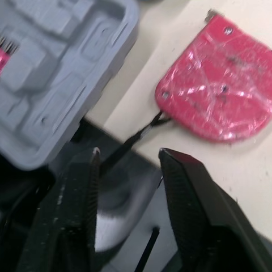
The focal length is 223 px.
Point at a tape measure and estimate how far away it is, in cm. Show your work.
Pixel: (226, 96)
Opposite edges: (192, 132), (259, 42)
Apparent span = sqrt((259 - 192)**2 + (132 - 42)**2) = 112 px
Physical span ~ 6.0 cm
Depth = focal length * physical span / apparent span = 223 * 6.0 / 112 = 11.9 cm
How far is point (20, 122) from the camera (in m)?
0.16
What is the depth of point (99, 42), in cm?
14.3
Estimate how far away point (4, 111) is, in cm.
16.0
